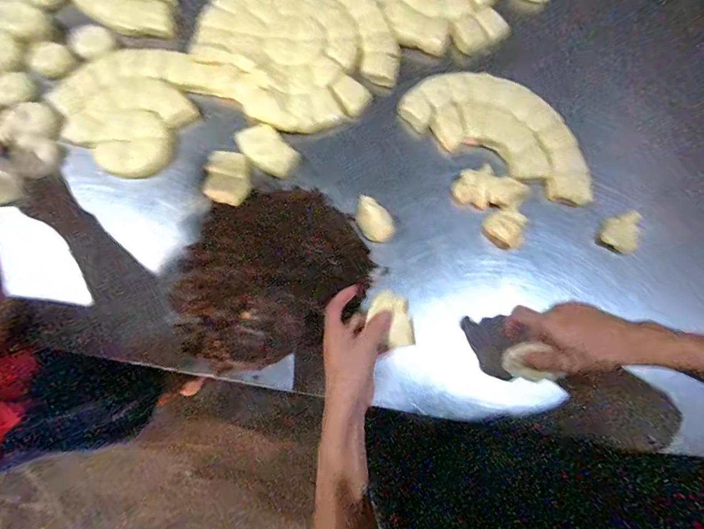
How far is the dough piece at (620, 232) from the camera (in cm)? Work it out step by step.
Endpoints: (598, 234), (641, 234)
Physical span ≈ 6.4 cm
Span in the image = 641 - 598 = 43 px
Focal length ≈ 390 px
Distance from the camera = focal length × physical span / span in the image = 390 × 6.4 / 43 = 58.0 cm
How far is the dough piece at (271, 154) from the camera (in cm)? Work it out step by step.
Endpoints: (246, 128), (290, 173)
Physical span ≈ 10.1 cm
Span in the image = √((290 - 246)² + (173 - 128)²) = 63 px
Distance from the camera = focal length × physical span / span in the image = 390 × 10.1 / 63 = 62.5 cm
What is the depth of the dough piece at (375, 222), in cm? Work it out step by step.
Endpoints: (374, 198), (374, 242)
Physical span ≈ 6.8 cm
Span in the image = 242 - 198 = 44 px
Distance from the camera = focal length × physical span / span in the image = 390 × 6.8 / 44 = 60.3 cm
